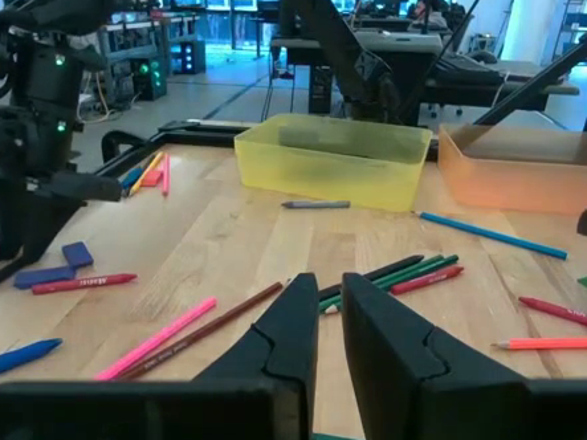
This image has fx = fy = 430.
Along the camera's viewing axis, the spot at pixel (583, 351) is 32.8 centimetres out.
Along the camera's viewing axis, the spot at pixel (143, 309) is 36.1 centimetres out.
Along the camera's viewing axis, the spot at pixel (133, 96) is 487.8 centimetres out.
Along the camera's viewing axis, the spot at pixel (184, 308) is 36.4 centimetres out.
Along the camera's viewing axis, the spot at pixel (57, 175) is 37.8 centimetres out.
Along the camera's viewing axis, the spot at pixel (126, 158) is 66.4 centimetres out.
